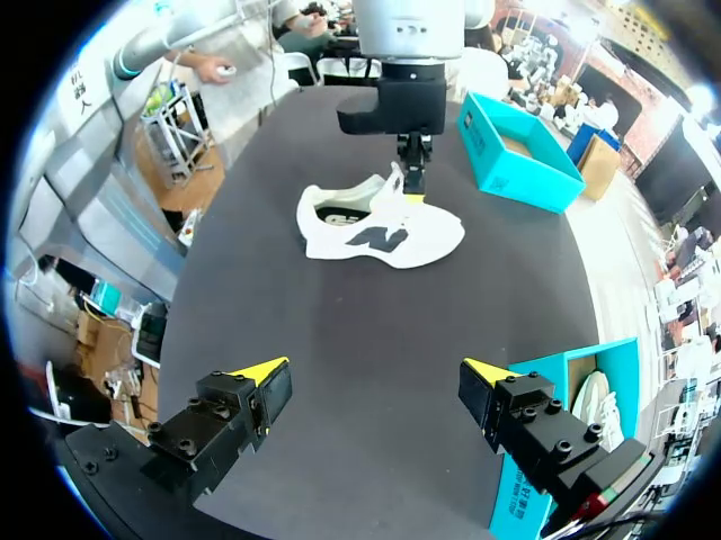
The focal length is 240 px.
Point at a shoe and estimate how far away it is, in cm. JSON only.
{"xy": [366, 219], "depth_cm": 33.4}
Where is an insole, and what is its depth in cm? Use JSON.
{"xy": [334, 216], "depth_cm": 39.4}
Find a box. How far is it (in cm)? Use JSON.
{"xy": [539, 177], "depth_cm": 43.7}
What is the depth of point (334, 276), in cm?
39.7
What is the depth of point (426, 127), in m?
0.198
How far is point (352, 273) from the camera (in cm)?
40.1
